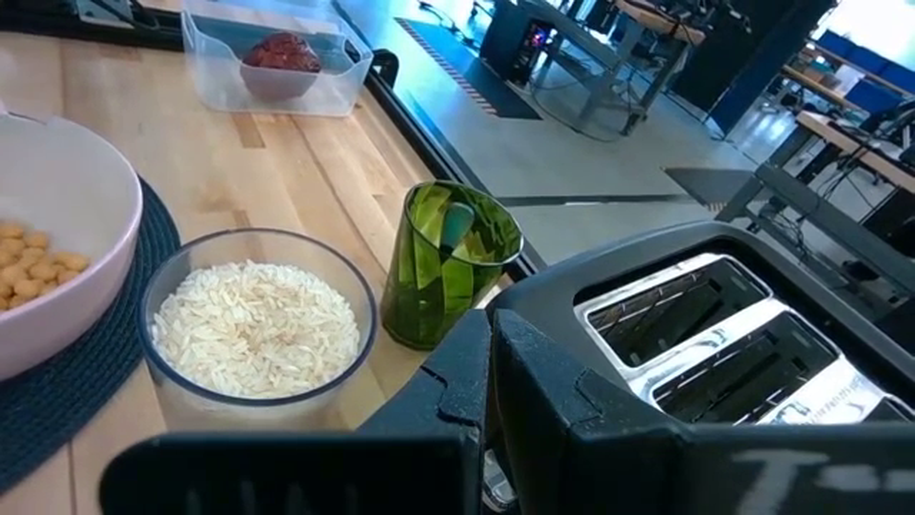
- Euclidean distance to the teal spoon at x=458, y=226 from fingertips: 185 mm
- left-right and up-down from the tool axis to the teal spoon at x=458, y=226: 10 mm to the left / 29 mm down
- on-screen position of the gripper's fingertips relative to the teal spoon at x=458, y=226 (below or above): below
